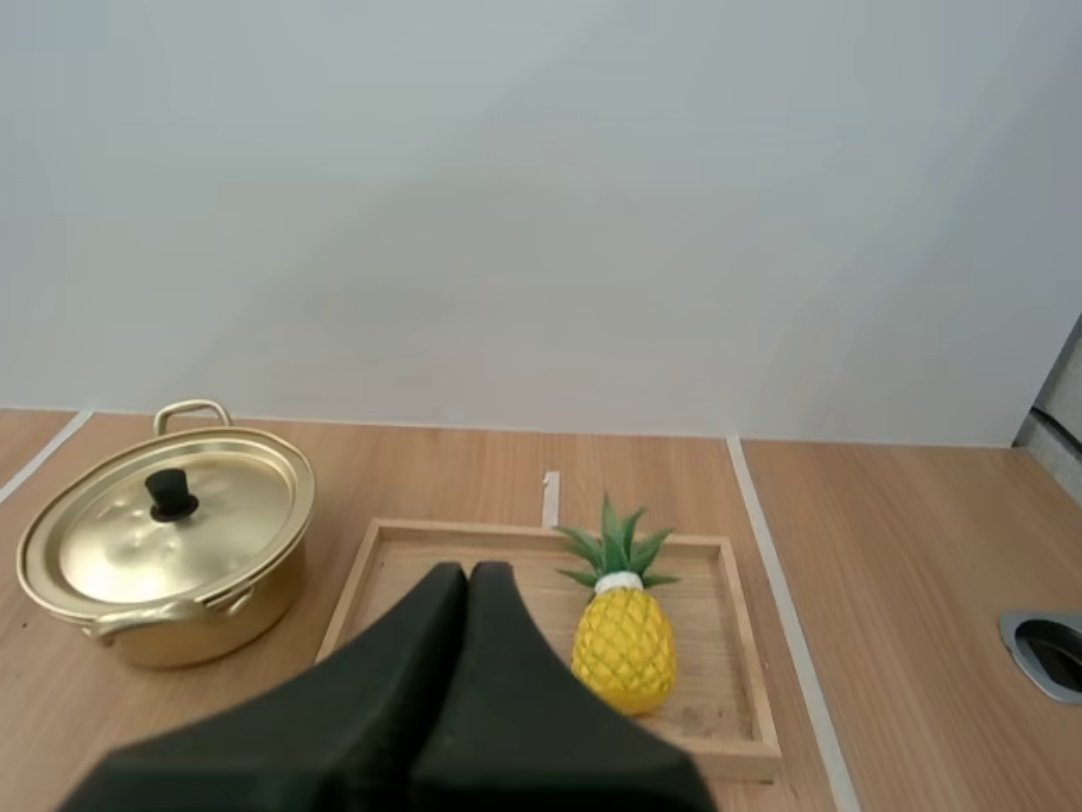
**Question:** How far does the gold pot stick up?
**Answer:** 9.9 cm

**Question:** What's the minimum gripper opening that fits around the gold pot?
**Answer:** 17.4 cm

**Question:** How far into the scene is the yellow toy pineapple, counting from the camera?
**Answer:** 34.2 cm

